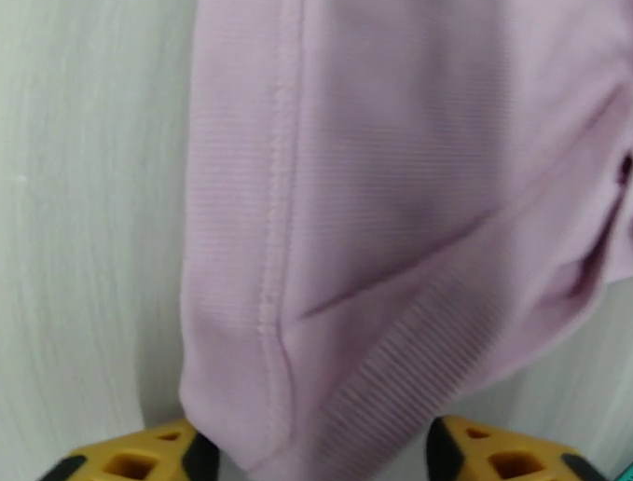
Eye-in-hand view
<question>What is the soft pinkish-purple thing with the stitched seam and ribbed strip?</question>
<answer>It is a piece of clothing, probably a shirt.</answer>
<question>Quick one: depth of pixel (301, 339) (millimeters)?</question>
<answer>94 mm.</answer>
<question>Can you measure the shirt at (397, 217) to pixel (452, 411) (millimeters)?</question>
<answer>Estimated: 79 mm.</answer>
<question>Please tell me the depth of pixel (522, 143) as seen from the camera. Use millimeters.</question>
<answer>About 109 mm.</answer>
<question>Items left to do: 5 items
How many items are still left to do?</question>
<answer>There are 5 items left to do.</answer>
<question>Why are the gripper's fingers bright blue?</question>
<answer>They're yellow and black, not blue.</answer>
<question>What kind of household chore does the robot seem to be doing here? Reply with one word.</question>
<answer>Laundry</answer>
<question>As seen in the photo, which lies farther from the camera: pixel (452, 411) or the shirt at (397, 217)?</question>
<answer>Pixel (452, 411) is farther.</answer>
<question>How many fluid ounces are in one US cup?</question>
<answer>8 fluid ounces</answer>
